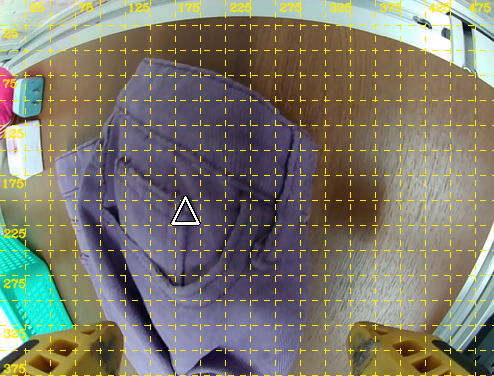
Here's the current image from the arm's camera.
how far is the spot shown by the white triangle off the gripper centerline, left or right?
24 mm to the left
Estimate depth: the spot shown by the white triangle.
approx. 98 mm
